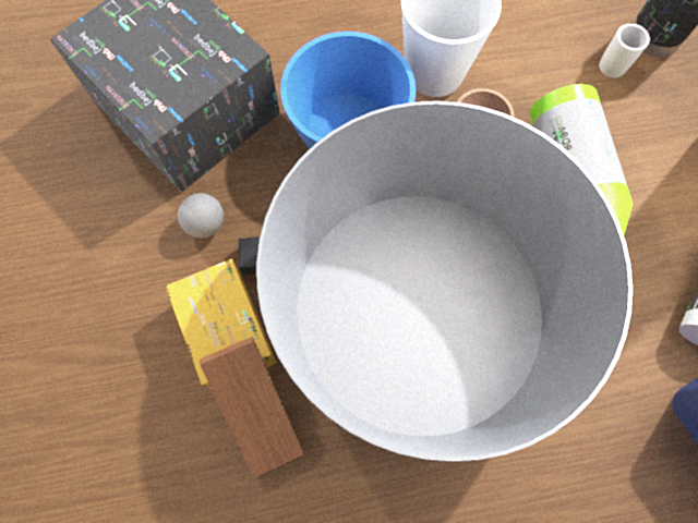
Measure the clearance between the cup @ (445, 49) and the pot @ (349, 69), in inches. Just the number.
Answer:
0.6
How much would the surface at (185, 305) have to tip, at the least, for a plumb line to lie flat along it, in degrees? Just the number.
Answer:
90
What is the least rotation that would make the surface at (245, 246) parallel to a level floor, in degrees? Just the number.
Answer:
1
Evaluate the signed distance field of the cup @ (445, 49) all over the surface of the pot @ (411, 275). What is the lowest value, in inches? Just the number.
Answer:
3.2
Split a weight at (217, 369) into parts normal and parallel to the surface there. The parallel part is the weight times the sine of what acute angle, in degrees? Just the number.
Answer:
32
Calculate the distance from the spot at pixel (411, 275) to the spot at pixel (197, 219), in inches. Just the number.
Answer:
7.7
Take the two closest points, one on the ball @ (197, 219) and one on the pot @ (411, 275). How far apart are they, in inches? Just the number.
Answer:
2.9
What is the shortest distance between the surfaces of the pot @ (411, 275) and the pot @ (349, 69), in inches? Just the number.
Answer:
0.3
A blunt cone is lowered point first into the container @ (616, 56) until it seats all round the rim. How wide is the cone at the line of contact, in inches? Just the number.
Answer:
1.0
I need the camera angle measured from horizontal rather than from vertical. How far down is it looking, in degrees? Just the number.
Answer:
72
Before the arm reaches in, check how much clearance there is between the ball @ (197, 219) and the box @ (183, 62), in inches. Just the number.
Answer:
0.8
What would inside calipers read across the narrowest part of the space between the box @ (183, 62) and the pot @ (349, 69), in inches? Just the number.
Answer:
0.5
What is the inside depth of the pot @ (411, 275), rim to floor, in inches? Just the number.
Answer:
5.2
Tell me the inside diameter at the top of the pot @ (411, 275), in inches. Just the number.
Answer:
9.8
